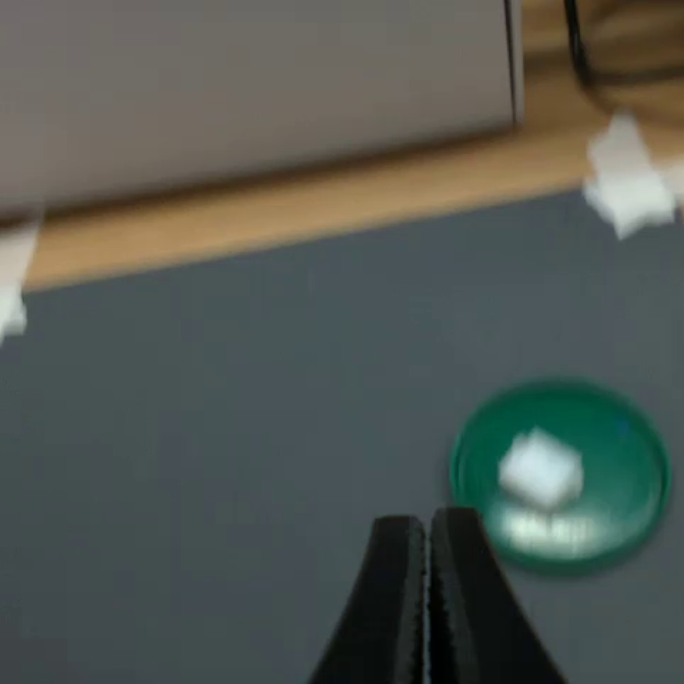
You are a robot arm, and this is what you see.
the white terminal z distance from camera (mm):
337
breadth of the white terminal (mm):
32
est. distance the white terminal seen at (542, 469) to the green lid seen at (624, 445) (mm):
35
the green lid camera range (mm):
343
